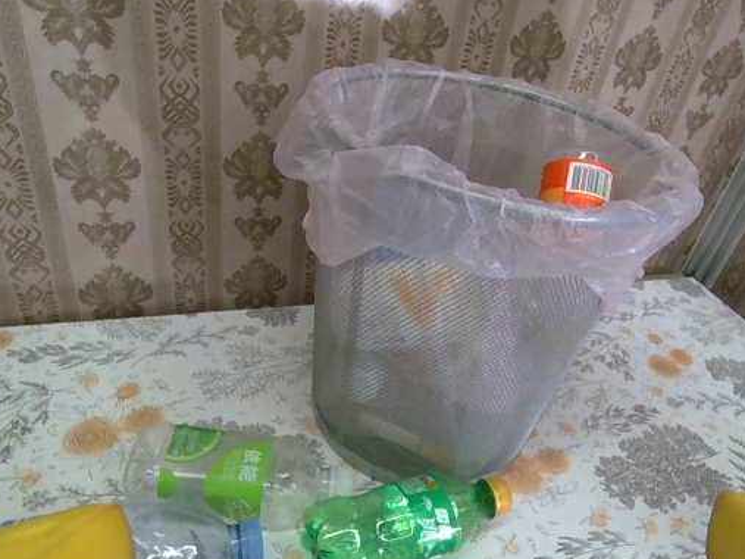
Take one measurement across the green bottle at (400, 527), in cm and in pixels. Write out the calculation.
Actual size ≈ 15.8 cm
Edge pixels: (309, 550), (510, 500)
Apparent size = √((510 − 309)² + (550 − 500)²) = 207 px
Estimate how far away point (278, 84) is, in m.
0.517
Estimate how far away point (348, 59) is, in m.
0.528
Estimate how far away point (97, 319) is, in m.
0.590
